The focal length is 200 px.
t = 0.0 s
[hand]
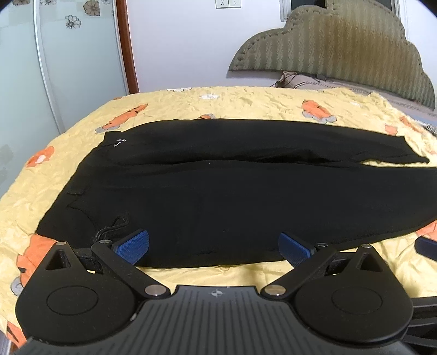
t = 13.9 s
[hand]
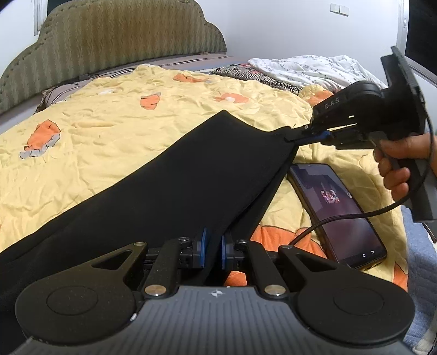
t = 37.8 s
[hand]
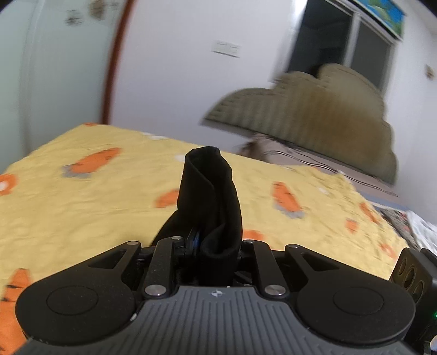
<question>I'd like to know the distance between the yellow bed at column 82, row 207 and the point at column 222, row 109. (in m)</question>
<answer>That's roughly 1.154 metres.</answer>
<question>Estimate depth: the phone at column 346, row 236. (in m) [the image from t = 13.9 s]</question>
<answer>0.167 metres or so.</answer>
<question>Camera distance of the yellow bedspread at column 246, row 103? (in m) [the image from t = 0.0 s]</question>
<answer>It's 0.547 metres away.</answer>
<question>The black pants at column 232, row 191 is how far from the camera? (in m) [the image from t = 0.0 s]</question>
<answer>It's roughly 0.264 metres from the lens.</answer>
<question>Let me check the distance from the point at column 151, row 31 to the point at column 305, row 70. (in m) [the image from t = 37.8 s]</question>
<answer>Close to 1.142 metres.</answer>
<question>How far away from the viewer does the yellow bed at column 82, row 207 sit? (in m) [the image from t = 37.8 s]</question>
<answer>Somewhere near 0.330 metres.</answer>
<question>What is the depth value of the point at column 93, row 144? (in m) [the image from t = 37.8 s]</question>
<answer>About 0.553 metres from the camera.</answer>
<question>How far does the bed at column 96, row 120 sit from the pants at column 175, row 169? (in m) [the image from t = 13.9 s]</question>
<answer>I get 0.241 metres.</answer>
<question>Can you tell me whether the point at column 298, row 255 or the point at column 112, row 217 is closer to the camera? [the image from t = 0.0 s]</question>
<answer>Pretty sure it's the point at column 298, row 255.</answer>
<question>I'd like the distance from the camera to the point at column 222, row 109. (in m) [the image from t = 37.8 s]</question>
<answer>I'd say 1.301 metres.</answer>
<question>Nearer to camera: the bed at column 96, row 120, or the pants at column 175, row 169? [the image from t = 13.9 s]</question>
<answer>That's the pants.</answer>
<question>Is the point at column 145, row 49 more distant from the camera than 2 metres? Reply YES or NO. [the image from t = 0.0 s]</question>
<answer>NO</answer>
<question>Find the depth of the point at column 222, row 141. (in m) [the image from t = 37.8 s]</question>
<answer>Roughly 1.431 metres from the viewpoint.</answer>
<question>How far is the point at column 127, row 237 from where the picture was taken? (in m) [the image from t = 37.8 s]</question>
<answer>The depth is 0.314 metres.</answer>
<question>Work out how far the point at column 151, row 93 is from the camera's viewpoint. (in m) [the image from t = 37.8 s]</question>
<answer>The camera is 1.271 metres from the point at column 151, row 93.</answer>
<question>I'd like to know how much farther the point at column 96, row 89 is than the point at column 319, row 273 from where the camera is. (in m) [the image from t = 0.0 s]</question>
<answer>Estimated 0.891 metres.</answer>
